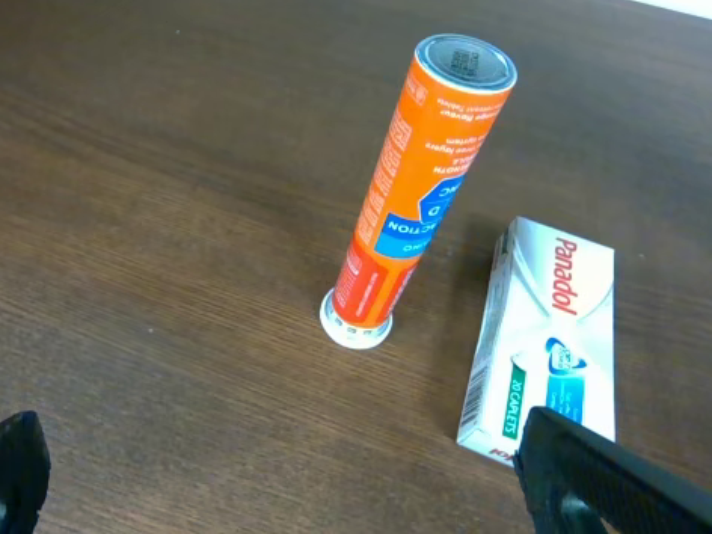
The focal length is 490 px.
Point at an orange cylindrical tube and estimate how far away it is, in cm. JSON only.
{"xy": [462, 74], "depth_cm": 13.0}
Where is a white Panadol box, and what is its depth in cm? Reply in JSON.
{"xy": [543, 365], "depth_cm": 20.4}
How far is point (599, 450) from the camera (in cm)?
7.4
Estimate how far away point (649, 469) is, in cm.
6.8
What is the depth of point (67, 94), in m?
0.318
